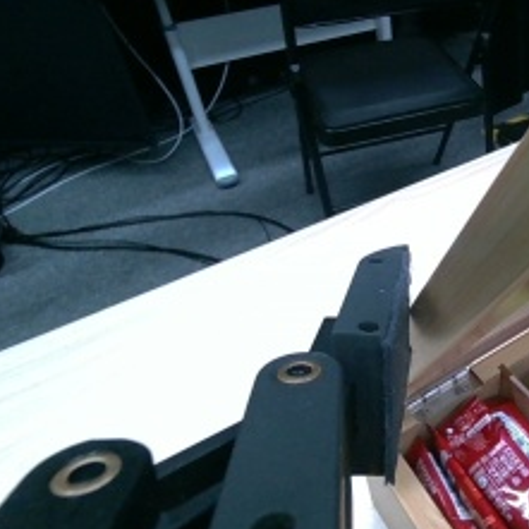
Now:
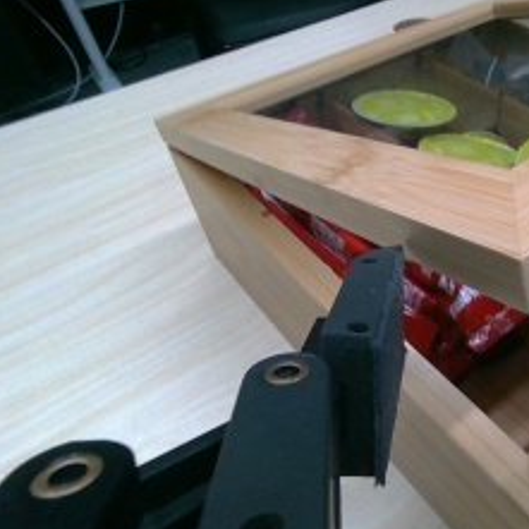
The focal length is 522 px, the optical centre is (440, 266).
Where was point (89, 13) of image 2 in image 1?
[198, 72]
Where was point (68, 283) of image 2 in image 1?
hidden
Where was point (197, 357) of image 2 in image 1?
out of view
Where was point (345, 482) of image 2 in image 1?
out of view
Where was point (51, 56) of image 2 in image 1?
[159, 108]
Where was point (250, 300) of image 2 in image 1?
out of view
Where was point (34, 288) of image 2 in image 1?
hidden
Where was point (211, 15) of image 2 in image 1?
[316, 98]
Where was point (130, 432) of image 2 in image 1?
out of view
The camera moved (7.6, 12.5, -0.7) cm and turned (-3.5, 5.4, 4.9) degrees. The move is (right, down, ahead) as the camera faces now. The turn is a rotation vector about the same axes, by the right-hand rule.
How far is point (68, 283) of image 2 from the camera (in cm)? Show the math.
Match in image 1: hidden, so can't triangulate
Estimated depth ≈ 28.7 cm
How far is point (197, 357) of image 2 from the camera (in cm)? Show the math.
Match in image 1: out of view, so can't triangulate
Estimated depth ≈ 25.1 cm
